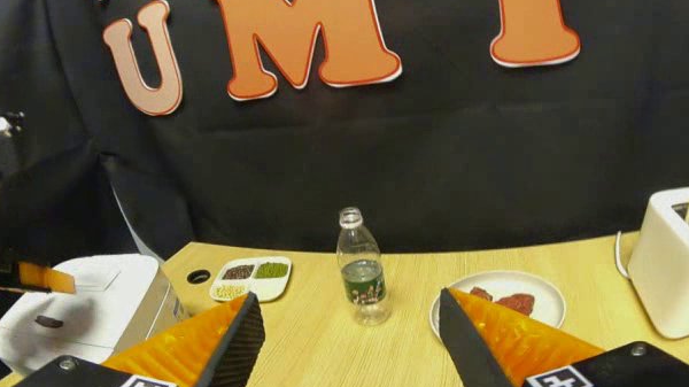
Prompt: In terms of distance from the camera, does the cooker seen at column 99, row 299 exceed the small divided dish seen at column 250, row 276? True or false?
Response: False

